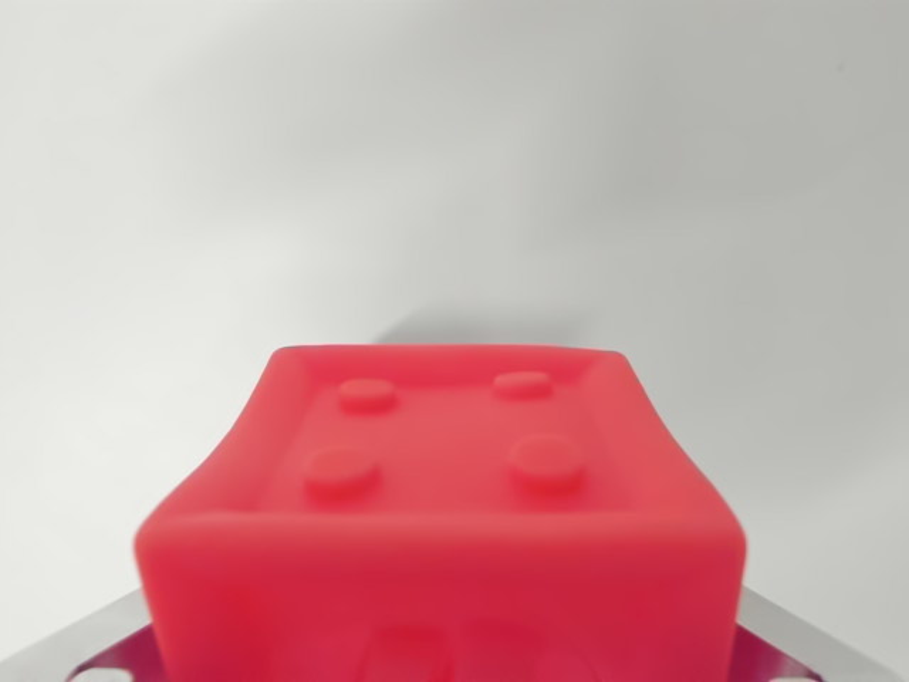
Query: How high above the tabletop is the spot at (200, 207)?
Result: Relative to the tabletop, the height of the spot at (200, 207) is 0.0 cm.
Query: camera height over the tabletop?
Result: The lens's height over the tabletop is 22.1 cm.
